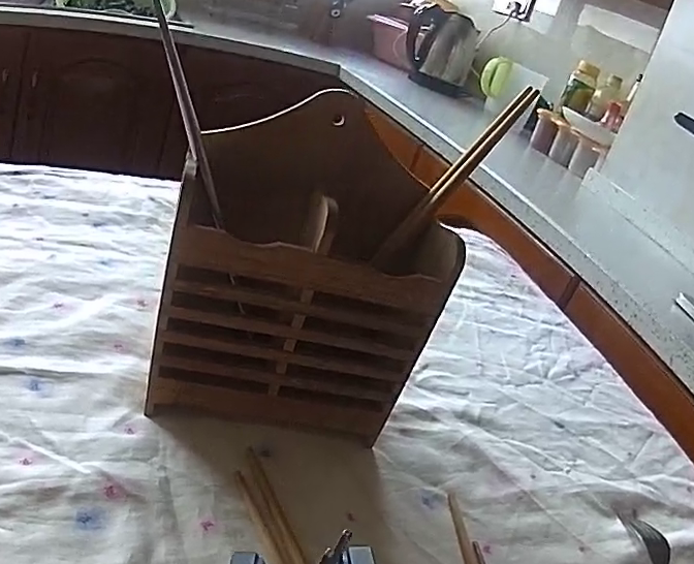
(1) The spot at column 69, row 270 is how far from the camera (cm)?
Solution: 42.8
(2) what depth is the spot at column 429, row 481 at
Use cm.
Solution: 36.5
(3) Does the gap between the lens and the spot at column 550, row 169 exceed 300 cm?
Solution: No.
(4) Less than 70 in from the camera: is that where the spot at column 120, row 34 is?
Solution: Yes.
